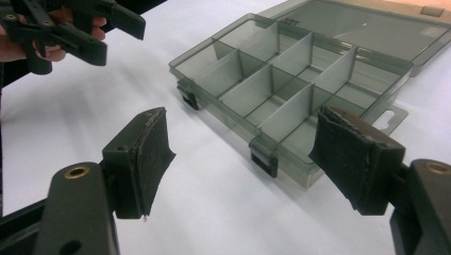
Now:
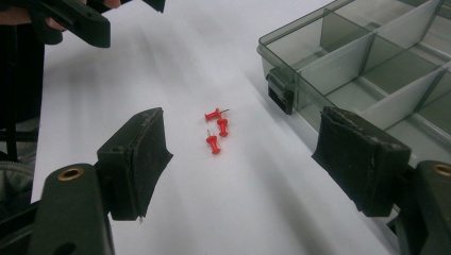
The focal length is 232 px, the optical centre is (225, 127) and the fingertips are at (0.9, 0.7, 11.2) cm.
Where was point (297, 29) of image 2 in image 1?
[196, 53]
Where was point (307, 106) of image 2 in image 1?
[208, 104]
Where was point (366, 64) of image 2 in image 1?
[244, 69]
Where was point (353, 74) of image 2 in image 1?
[238, 77]
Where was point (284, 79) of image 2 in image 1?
[185, 85]
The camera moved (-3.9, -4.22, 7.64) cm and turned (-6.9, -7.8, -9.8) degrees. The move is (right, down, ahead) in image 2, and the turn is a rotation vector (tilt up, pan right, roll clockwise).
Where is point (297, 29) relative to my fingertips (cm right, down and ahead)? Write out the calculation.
Match in image 1: (196, 53)
Lens distortion: small
Without the rotation = (196, 53) rotated by (6.9, 7.8, 9.8) degrees = (243, 20)
Shift in x = 243 - 297 = -54 px
Pixels from centre = 243 - 225 = 18 px
Depth = (focal length * move right - pixels from centre * move ahead) / shift = (232 * (-3.9) - 18 * 7.64) / (-54) = (-904.8 - 137.52) / (-54) = -1042.32 / (-54) = 19.3 cm
Right of the camera = (x - centre x) * depth / focal length = (297 - 225) * 19.3 / 232 = 6.0 cm
Down from the camera = (y - centre y) * depth / focal length = (29 - 127) * 19.3 / 232 = -8.2 cm
Offset = (right, down, depth) - fingertips = (6.0, -8.2, 19.3) - (0.9, 0.7, 11.2) = (5.1, -8.9, 8.1) cm
Is that point where the fingertips would close? no
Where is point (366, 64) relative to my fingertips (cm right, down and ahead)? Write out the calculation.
Match in image 1: (244, 69)
Lens distortion: small
Without the rotation = (244, 69) rotated by (6.9, 7.8, 9.8) degrees = (290, 44)
Shift in x = 290 - 366 = -76 px
Pixels from centre = 290 - 225 = 65 px
Depth = (focal length * move right - pixels from centre * move ahead) / shift = (232 * (-3.9) - 65 * 7.64) / (-76) = (-904.8 - 496.6) / (-76) = -1401.4 / (-76) = 18.4 cm
Right of the camera ~ 11.3 cm
Down from the camera ~ -5.1 cm
Offset = (right, down, depth) - fingertips = (11.3, -5.1, 18.4) - (0.9, 0.7, 11.2) = (10.4, -5.8, 7.2) cm
Is that point where the fingertips would close? no
